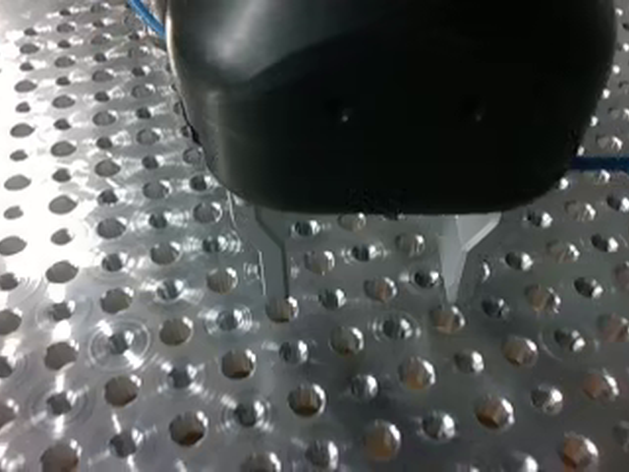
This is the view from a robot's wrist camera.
In the real scene, pixel (419, 327) and pixel (18, 360) are separated by 10.3 centimetres, point to point.
The distance from the camera to pixel (50, 26) comes out to 26.5 centimetres.
From the viewpoint of this photo, pixel (624, 372) is 15.0 centimetres away.
The additional distance from the camera to pixel (22, 244), beyond pixel (600, 421), is 3.8 centimetres.
The distance from the camera to pixel (419, 327) is 15.9 centimetres.
The distance from the camera to pixel (140, 309) comes out to 16.3 centimetres.
The depth of pixel (18, 360) is 15.2 centimetres.
